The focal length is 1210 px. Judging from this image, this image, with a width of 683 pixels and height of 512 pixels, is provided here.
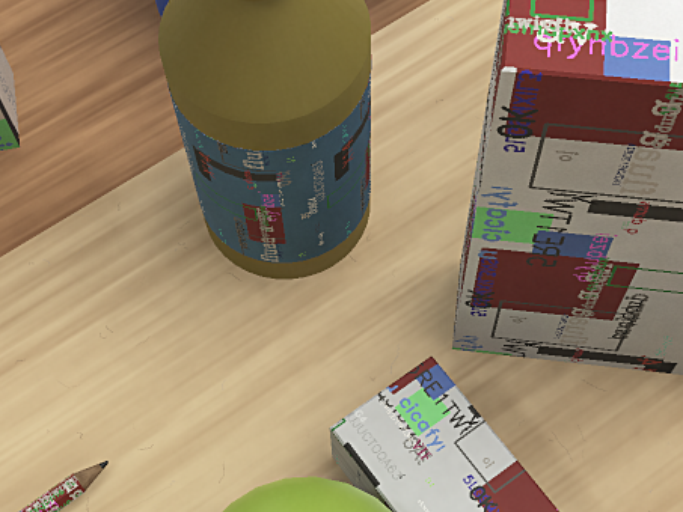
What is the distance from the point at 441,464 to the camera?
1.295 ft

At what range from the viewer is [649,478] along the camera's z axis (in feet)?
1.41

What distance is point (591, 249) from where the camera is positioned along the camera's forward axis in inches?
14.30

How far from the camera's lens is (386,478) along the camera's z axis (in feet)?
1.29

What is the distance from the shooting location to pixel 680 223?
342mm

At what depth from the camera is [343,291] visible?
0.46 metres

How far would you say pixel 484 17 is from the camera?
51.7cm

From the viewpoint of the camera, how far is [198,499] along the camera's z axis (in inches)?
16.89
